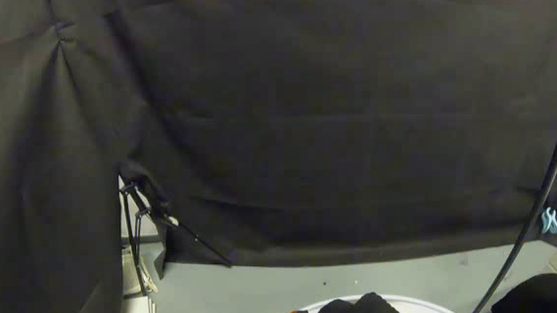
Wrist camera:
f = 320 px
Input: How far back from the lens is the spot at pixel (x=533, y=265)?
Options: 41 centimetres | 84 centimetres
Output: 84 centimetres
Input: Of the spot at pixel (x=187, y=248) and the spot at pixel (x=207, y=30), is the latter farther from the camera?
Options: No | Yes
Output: No
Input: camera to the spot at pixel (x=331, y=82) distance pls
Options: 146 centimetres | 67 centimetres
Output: 67 centimetres
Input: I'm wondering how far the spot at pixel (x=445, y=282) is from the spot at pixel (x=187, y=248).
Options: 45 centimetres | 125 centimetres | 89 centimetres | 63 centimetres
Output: 89 centimetres
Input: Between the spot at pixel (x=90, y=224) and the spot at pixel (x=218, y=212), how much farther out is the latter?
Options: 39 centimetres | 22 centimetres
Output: 22 centimetres
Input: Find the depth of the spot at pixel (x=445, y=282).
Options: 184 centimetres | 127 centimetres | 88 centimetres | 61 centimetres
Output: 88 centimetres
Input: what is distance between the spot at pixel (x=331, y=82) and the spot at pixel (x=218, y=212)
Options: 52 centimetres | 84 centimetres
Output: 52 centimetres
